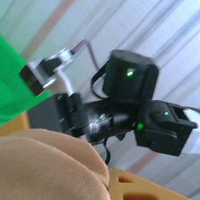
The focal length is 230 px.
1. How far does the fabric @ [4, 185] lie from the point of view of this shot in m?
about 0.060 meters
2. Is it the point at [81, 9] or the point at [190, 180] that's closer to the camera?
the point at [81, 9]
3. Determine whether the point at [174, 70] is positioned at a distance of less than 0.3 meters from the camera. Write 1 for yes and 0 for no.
0
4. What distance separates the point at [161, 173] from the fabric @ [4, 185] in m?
about 0.818 meters
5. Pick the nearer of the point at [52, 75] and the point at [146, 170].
the point at [52, 75]
